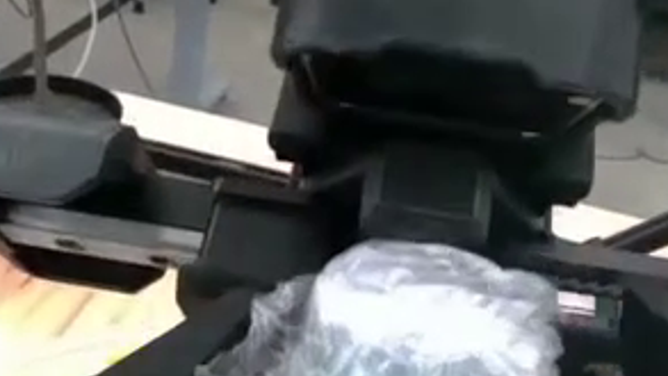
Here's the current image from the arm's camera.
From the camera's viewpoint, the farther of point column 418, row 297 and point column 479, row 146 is point column 479, row 146.
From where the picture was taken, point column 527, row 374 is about 2.8in away.
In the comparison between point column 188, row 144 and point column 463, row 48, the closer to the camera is point column 463, row 48.
